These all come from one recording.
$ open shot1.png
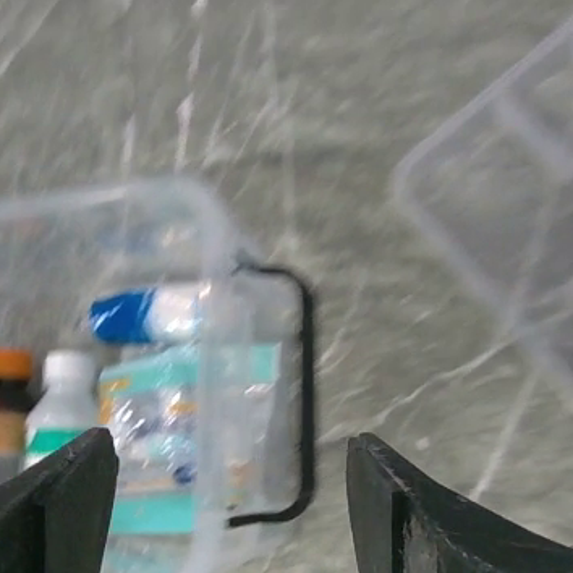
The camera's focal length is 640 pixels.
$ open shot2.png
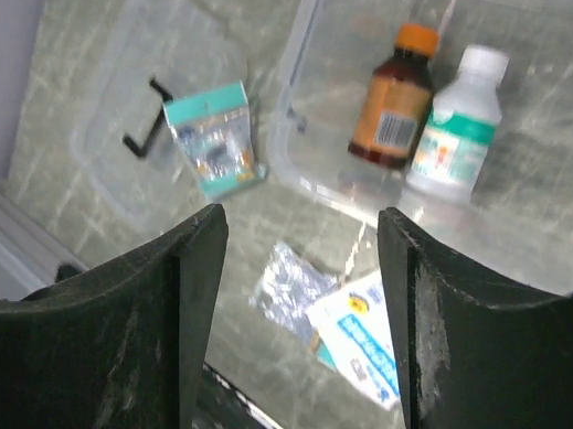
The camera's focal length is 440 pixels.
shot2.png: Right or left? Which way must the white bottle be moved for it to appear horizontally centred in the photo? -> left
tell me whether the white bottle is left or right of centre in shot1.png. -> left
